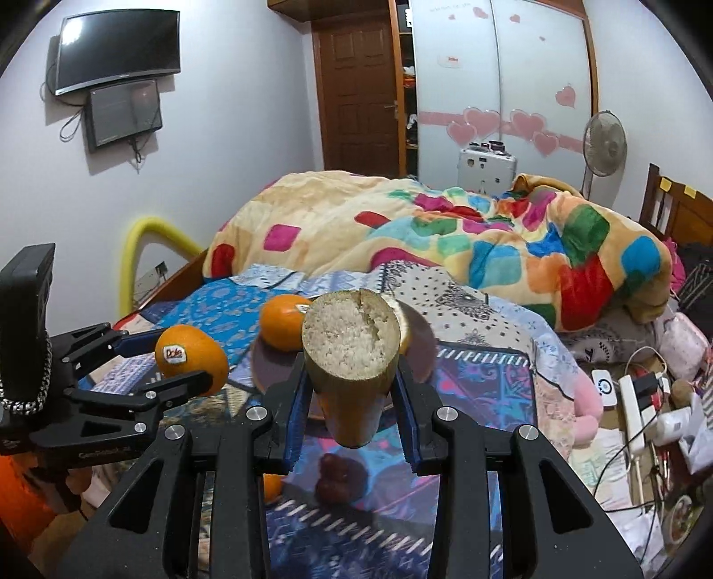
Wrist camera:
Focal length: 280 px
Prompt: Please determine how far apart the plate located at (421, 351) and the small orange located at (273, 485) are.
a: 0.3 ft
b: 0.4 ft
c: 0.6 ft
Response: c

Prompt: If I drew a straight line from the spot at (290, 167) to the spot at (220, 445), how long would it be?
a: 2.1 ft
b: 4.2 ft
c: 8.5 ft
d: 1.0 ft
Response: c

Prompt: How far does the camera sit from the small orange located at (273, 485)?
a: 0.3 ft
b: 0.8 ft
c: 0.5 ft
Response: c

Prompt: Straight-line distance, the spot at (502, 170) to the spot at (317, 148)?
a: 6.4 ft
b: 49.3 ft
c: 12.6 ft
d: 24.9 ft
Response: a

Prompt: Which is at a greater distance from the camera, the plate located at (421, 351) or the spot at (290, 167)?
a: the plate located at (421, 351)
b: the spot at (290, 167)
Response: b

